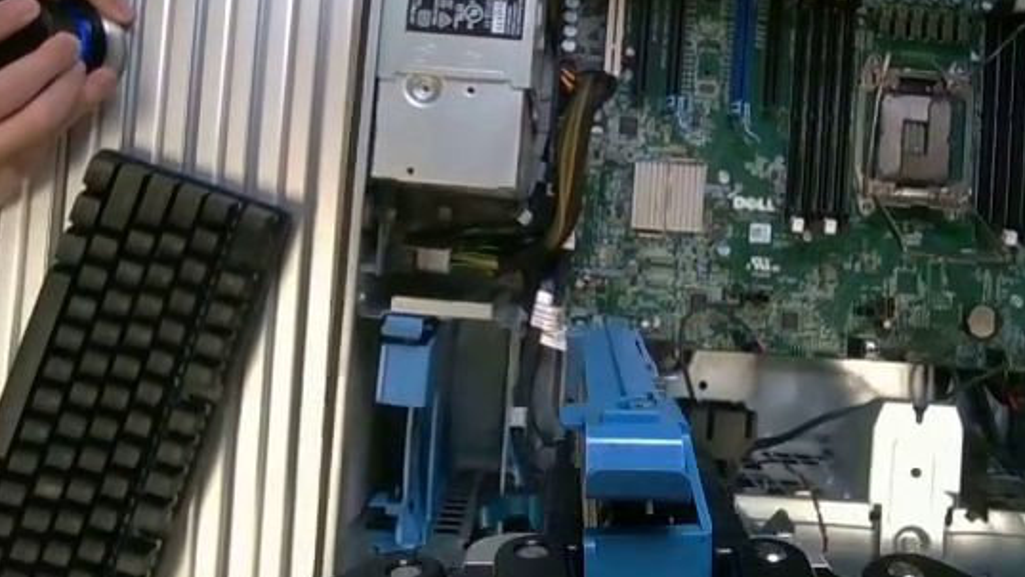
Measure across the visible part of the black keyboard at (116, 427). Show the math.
True span ≈ 12.2 cm
Endpoints: (7, 384), (195, 458)
Apparent span = √((195 - 7)² + (458 - 384)²) = 202 px
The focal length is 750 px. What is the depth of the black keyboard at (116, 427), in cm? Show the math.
Distance = focal length × true span / apparent span = 750 × 12.2 / 202 = 45.3 cm
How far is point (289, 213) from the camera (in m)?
0.481
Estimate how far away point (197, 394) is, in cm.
45.8
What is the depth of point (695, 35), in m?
0.479
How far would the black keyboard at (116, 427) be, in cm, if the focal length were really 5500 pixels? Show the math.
Distance = focal length × true span / apparent span = 5500 × 12.2 / 202 = 332.2 cm
